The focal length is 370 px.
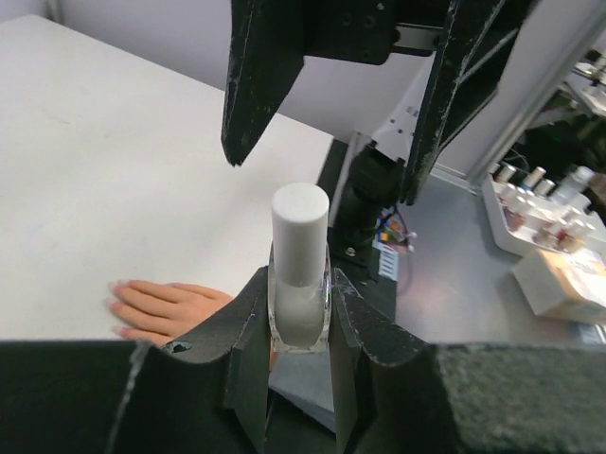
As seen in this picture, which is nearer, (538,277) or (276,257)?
(276,257)

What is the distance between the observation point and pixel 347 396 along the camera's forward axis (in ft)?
0.28

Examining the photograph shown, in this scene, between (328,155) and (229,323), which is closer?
(229,323)

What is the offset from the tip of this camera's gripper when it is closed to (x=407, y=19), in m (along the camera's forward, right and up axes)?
(0.012, 0.047, 0.111)

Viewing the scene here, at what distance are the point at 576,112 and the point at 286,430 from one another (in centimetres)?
213.9

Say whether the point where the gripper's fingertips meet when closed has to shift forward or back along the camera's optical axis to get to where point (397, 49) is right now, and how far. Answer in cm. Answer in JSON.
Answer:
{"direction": "forward", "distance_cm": 2.2}

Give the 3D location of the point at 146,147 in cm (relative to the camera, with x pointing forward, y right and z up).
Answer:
(60.9, -26.2, 14.1)

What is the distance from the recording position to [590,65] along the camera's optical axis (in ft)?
6.25

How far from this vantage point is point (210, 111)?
0.74 meters

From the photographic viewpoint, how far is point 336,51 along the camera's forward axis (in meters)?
0.17

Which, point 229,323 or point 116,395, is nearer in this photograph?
point 116,395

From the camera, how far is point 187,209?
0.54 m

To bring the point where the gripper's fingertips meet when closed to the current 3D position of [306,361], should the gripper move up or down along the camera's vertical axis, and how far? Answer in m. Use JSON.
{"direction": "down", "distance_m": 0.115}

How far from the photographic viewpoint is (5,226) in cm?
43.6

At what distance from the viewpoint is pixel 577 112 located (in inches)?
71.11

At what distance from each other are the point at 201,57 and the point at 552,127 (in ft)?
8.50

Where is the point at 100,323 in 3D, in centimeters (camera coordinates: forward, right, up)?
(39.3, -21.8, -9.7)

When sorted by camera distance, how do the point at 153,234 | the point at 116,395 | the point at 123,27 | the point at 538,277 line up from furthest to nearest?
the point at 123,27, the point at 538,277, the point at 153,234, the point at 116,395

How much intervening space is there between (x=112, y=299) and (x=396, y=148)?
39.3cm

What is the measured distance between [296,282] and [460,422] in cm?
8.4

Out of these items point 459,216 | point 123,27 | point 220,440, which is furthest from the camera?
point 123,27

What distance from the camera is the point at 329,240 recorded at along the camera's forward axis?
1.894ft

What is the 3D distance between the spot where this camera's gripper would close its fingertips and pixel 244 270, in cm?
36.1

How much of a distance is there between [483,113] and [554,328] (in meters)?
0.43

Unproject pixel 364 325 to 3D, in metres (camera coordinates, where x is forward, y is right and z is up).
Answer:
(0.090, 0.014, -0.023)

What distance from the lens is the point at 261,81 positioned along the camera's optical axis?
0.13 metres
